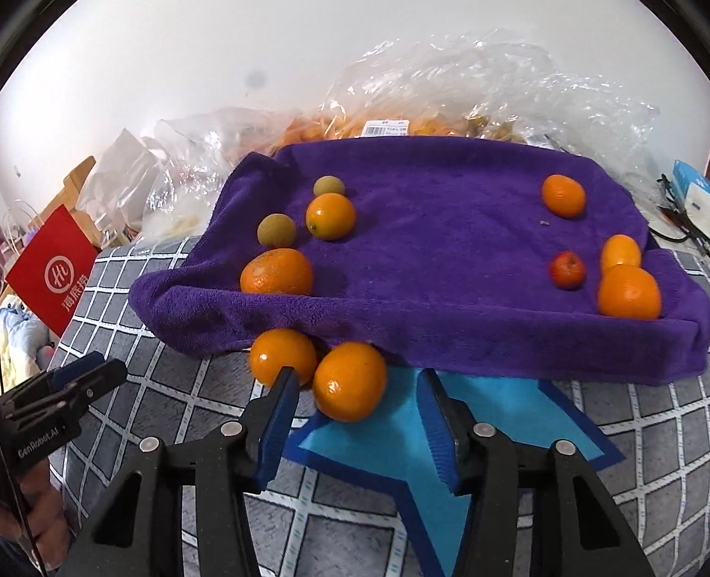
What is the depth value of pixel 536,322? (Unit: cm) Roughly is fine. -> 10 centimetres
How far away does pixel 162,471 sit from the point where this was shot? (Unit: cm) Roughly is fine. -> 5 centimetres
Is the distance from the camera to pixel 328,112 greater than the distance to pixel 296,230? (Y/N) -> Y
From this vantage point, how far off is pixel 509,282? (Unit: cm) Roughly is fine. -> 15 centimetres
